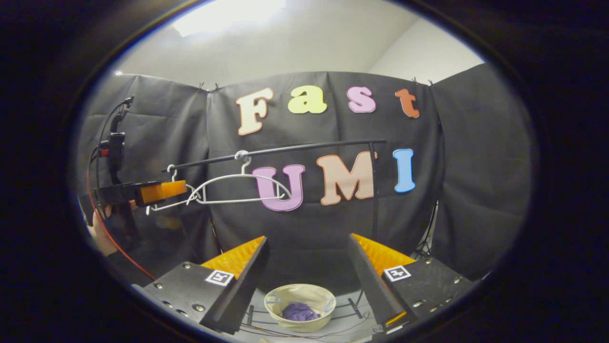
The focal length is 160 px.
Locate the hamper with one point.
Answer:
[298,327]

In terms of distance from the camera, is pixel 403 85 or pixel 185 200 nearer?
pixel 185 200

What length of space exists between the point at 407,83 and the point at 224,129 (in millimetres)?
1434

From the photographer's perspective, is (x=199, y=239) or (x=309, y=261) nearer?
(x=199, y=239)

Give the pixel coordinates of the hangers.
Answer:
(238, 186)

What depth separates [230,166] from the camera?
82.4 centimetres

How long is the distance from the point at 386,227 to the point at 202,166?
1.204 meters

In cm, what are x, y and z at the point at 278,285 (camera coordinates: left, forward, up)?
(20.4, 85.1, -94.7)

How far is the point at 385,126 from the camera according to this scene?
0.811m

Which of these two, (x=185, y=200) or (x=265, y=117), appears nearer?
(x=185, y=200)

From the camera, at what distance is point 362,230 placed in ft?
2.710

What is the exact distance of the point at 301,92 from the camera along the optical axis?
0.857 m

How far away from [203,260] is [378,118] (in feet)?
4.967

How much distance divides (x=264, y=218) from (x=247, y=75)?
1381mm

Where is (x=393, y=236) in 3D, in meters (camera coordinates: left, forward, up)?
(-0.581, 0.809, -0.459)

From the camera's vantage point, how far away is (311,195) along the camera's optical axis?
2.768 feet

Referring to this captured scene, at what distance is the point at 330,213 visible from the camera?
0.840m

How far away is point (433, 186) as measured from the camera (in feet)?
2.615

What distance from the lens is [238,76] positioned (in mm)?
1075
